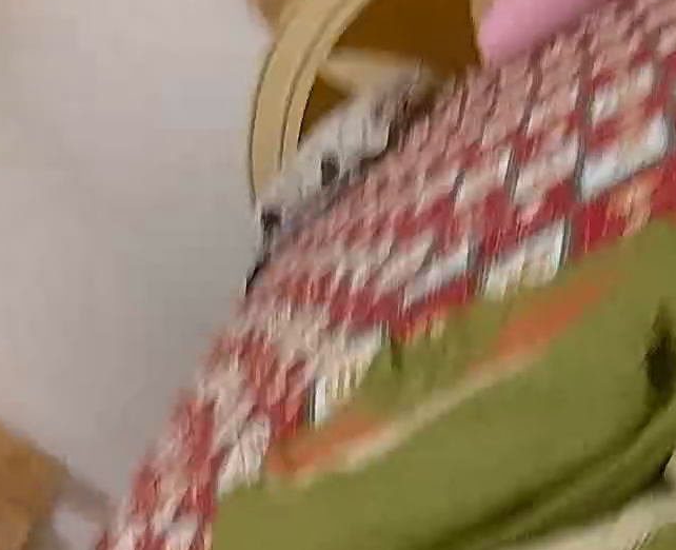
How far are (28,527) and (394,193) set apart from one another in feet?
4.864

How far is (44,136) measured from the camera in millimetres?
2478

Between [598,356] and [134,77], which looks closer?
[598,356]

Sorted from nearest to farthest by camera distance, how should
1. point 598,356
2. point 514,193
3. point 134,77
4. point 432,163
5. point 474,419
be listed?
point 598,356
point 474,419
point 514,193
point 432,163
point 134,77

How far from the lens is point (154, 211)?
2.478m

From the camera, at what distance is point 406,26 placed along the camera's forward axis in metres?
1.752

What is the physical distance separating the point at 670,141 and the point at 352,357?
1.065 feet

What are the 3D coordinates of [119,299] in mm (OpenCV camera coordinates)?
(-833, 51, 2381)

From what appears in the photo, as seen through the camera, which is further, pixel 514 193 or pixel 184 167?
pixel 184 167

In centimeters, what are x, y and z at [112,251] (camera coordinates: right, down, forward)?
(-89.3, -13.3, 246.4)

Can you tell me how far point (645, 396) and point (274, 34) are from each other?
1.911 m

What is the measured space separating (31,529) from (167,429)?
86.1cm

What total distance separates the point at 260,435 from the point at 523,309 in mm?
364

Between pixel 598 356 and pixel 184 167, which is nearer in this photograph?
pixel 598 356

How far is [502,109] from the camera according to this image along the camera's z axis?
98.1 cm

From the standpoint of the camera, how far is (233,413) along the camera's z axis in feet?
2.715

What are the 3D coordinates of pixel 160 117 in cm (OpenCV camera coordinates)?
(-65.7, -58.1, 225.1)

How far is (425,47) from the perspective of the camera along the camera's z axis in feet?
5.778

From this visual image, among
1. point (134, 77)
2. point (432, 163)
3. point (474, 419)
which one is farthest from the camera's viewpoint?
point (134, 77)

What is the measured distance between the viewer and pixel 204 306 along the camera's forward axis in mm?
2623

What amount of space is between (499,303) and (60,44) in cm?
235.4

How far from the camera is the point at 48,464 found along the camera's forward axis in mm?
1858

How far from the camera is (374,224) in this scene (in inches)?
40.13
